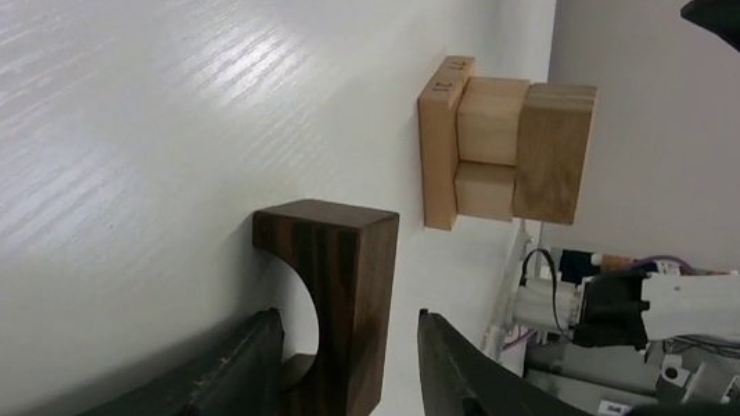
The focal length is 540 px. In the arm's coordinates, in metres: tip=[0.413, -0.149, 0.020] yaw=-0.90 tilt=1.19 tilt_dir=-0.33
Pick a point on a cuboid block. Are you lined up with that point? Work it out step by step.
Cuboid block: at (559, 113)
Where the gripper would land, going straight down: (343, 323)
Error right in the picture ≈ 0.135 m
Error up in the picture ≈ 0.046 m
Picture right, in the arm's axes = (cos(yaw), sin(yaw)) = (cos(-0.90), sin(-0.90)) = (0.622, -0.783)
Picture up, in the arm's axes = (-sin(yaw), cos(yaw)) = (0.783, 0.622)
Move = error right · picture right + error up · picture up = 0.135 · (0.622, -0.783) + 0.046 · (0.783, 0.622) = (0.120, -0.077) m
New position = tip + move = (0.413, -0.149) + (0.120, -0.077) = (0.533, -0.226) m
Distance to move = √(0.120² + (-0.077)²) = 0.143 m
Lined up (within 0.02 m)? 0.143 ≥ 0.02, so no
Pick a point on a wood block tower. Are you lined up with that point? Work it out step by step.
Wood block tower: at (503, 143)
Where the gripper would land, going straight down: (343, 323)
Error right in the picture ≈ 0.142 m
Error up in the picture ≈ 0.031 m
Picture right, in the arm's axes = (cos(yaw), sin(yaw)) = (cos(-0.90), sin(-0.90)) = (0.622, -0.783)
Picture up, in the arm's axes = (-sin(yaw), cos(yaw)) = (0.783, 0.622)
Move = error right · picture right + error up · picture up = 0.142 · (0.622, -0.783) + 0.031 · (0.783, 0.622) = (0.113, -0.092) m
New position = tip + move = (0.413, -0.149) + (0.113, -0.092) = (0.526, -0.241) m
Distance to move = √(0.113² + (-0.092)²) = 0.146 m
Lined up (within 0.02 m)? 0.146 ≥ 0.02, so no
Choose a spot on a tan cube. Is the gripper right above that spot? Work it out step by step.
Tan cube: at (491, 106)
Where the gripper would land, going straight down: (343, 323)
Error right in the picture ≈ 0.139 m
Error up in the picture ≈ 0.048 m
Picture right, in the arm's axes = (cos(yaw), sin(yaw)) = (cos(-0.90), sin(-0.90)) = (0.622, -0.783)
Picture up, in the arm's axes = (-sin(yaw), cos(yaw)) = (0.783, 0.622)
Move = error right · picture right + error up · picture up = 0.139 · (0.622, -0.783) + 0.048 · (0.783, 0.622) = (0.124, -0.079) m
New position = tip + move = (0.413, -0.149) + (0.124, -0.079) = (0.537, -0.228) m
Distance to move = √(0.124² + (-0.079)²) = 0.147 m
Lined up (within 0.02 m)? 0.147 ≥ 0.02, so no
